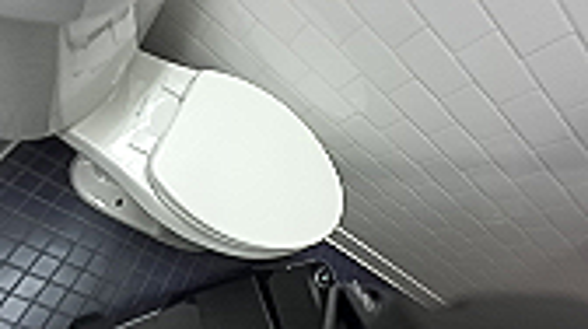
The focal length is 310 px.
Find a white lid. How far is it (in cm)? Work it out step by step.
Position in the image: (243, 173)
Edge pixels: (174, 125), (338, 219)
Apparent size = √((338 - 174)² + (219 - 125)²) = 189 px
Real size ≈ 41.4 cm
Distance from the camera = focal length × real size / apparent size = 310 × 41.4 / 189 = 67.9 cm
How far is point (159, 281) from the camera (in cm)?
89.1
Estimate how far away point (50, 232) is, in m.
0.781
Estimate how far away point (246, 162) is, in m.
0.644
